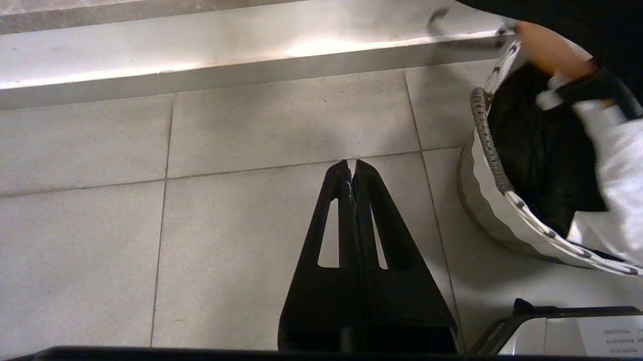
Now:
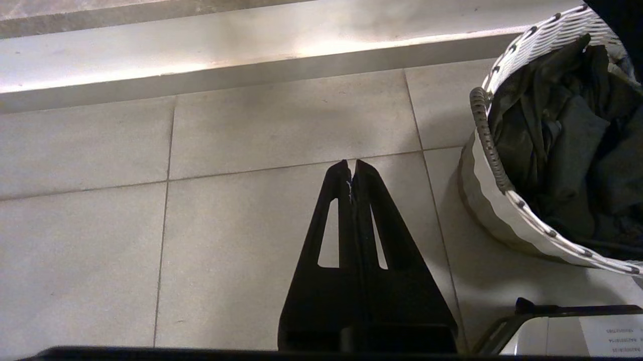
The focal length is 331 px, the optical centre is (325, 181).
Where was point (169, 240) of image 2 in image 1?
[167, 239]
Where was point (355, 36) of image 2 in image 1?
[355, 36]
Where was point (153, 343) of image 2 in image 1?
[150, 342]
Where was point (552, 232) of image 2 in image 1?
[551, 233]
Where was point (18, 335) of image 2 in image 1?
[13, 333]
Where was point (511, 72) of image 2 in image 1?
[510, 73]
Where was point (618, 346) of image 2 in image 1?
[616, 347]
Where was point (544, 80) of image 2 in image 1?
[543, 82]
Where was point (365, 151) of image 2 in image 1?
[364, 151]
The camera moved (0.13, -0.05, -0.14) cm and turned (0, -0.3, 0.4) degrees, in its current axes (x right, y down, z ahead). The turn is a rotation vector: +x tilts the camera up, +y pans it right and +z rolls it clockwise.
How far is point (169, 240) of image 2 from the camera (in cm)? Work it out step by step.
Same point in image 1: (167, 239)
Lens distortion: small
Without the rotation = (167, 239) rotated by (0, 0.3, -0.4) degrees = (170, 240)
Disparity in x = 170 - 169 = 1 px, too small to triangulate
Depth by eye ≈ 69.6 cm
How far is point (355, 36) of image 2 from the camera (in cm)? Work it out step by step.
Same point in image 1: (355, 36)
Lens distortion: small
Without the rotation = (355, 36) rotated by (0, 0.3, -0.4) degrees = (356, 36)
Disparity in x = 356 - 355 = 1 px, too small to triangulate
Depth by eye ≈ 71.9 cm
